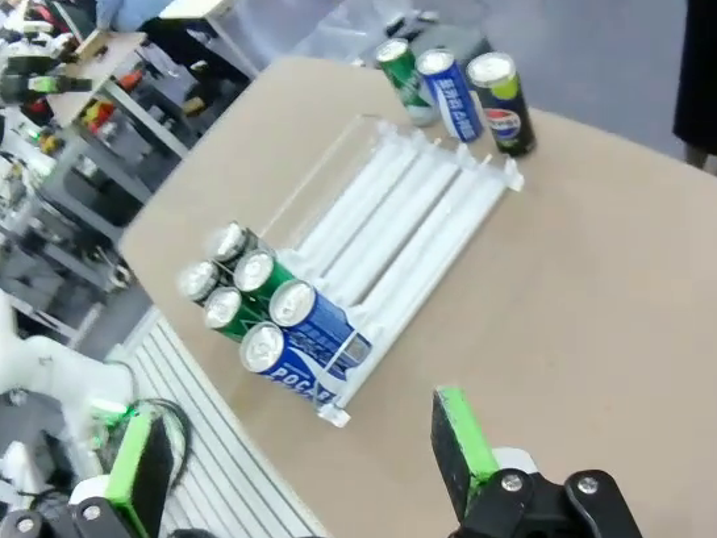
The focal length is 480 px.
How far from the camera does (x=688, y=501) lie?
327 millimetres

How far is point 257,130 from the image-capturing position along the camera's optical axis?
929 mm

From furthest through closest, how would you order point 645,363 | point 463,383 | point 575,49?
point 575,49 → point 463,383 → point 645,363

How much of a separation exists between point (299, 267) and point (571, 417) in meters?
0.407

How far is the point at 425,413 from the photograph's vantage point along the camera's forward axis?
0.499 m

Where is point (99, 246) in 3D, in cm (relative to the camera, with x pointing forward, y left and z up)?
(256.1, 153.3, 14.0)

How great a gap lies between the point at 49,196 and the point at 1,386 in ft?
5.854

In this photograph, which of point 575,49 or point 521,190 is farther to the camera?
point 575,49

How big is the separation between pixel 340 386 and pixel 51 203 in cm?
224.9

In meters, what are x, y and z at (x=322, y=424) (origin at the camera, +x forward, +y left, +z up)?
(0.549, 0.041, -0.184)

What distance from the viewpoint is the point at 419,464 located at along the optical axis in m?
0.473

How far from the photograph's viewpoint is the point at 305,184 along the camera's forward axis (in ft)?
2.532

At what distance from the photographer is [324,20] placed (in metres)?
2.688

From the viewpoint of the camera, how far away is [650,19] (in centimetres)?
172.5

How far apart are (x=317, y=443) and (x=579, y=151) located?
0.490 meters

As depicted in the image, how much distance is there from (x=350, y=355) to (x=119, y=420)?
641 millimetres

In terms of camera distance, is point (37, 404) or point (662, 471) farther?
point (37, 404)

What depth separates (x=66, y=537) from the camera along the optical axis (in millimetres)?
79

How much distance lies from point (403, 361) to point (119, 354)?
0.789 meters

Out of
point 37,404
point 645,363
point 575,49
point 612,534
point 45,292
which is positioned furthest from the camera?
point 45,292

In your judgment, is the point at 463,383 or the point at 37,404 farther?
the point at 37,404

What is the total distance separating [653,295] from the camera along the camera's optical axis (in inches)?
17.34

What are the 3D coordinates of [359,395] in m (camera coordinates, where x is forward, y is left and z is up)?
(0.545, -0.002, -0.147)
